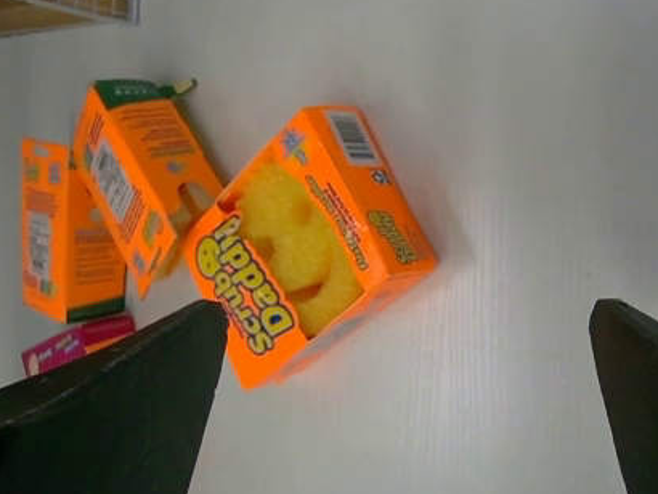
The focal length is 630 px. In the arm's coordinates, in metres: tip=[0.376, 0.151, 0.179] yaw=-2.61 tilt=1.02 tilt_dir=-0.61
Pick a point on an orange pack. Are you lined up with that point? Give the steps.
Orange pack: at (143, 166)
Spot straight below the gripper: (604, 276)
Error right in the image ≈ -0.266 m
Error up in the image ≈ 0.058 m
Image right, in the arm's axes = (cos(yaw), sin(yaw)) = (cos(-2.61), sin(-2.61)) = (-0.862, -0.507)
Image up, in the arm's axes = (-sin(yaw), cos(yaw)) = (0.507, -0.862)
Move = error right · image right + error up · image up = -0.266 · (-0.862, -0.507) + 0.058 · (0.507, -0.862) = (0.259, 0.085) m
Goal = tip + move = (0.376, 0.151) + (0.259, 0.085) = (0.635, 0.236) m
Length of the move = √(0.259² + 0.085²) = 0.273 m
Lined up (within 0.02 m)? 0.273 ≥ 0.02, so no
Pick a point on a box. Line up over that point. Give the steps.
Box: at (326, 161)
Spot straight below the gripper: (604, 276)
Error right in the image ≈ -0.128 m
Error up in the image ≈ 0.055 m
Image right, in the arm's axes = (cos(yaw), sin(yaw)) = (cos(-2.61), sin(-2.61)) = (-0.862, -0.507)
Image up, in the arm's axes = (-sin(yaw), cos(yaw)) = (0.507, -0.862)
Move = error right · image right + error up · image up = -0.128 · (-0.862, -0.507) + 0.055 · (0.507, -0.862) = (0.138, 0.017) m
Goal = tip + move = (0.376, 0.151) + (0.138, 0.017) = (0.514, 0.168) m
Length of the move = √(0.138² + 0.017²) = 0.139 m
Already lined up (within 0.02 m)? 0.139 ≥ 0.02, so no
